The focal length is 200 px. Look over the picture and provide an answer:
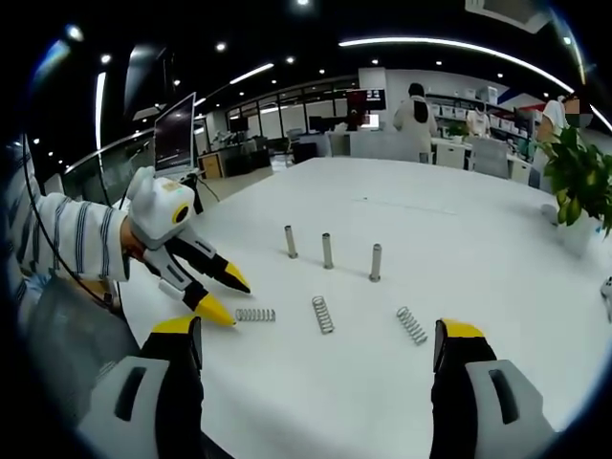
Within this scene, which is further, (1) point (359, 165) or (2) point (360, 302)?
(1) point (359, 165)

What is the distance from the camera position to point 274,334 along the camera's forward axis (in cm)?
21.8

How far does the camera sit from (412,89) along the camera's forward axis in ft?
6.05

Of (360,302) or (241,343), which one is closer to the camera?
(241,343)

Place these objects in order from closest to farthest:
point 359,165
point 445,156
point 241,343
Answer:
point 241,343 → point 359,165 → point 445,156

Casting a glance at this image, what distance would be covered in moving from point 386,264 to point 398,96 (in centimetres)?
589.2

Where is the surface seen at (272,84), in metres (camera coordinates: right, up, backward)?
(-1.335, 4.657, -4.973)

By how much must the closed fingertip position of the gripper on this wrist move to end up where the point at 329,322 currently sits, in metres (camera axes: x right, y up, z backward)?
(0.013, -0.045, -0.100)

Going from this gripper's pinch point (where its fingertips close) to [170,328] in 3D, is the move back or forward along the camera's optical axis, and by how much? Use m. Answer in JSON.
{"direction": "back", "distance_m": 0.056}

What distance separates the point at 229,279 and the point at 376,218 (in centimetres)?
33.2

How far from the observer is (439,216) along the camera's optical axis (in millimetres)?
420

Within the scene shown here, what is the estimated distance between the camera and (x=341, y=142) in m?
1.94

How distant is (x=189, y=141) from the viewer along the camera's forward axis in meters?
0.46

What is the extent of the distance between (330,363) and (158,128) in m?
0.91

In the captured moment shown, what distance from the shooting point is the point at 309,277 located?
0.985ft

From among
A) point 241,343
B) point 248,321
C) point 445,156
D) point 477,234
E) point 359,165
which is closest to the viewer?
point 241,343

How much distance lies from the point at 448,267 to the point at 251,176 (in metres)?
4.70

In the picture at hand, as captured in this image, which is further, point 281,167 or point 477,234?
point 281,167

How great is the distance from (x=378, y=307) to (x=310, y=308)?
0.09 m

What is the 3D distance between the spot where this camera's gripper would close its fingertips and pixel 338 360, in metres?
0.09

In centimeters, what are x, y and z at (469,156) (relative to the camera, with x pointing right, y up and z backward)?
(216.6, 107.9, -205.8)

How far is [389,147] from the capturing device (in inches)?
44.25

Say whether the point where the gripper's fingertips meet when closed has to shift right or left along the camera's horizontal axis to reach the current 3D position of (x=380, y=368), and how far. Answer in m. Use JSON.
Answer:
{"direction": "right", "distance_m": 0.063}

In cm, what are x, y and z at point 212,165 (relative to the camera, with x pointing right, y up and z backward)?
(-272.4, 180.9, -470.7)

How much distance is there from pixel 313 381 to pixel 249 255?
0.26 meters

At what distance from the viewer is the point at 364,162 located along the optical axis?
99.5 cm

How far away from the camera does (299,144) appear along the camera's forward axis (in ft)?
15.39
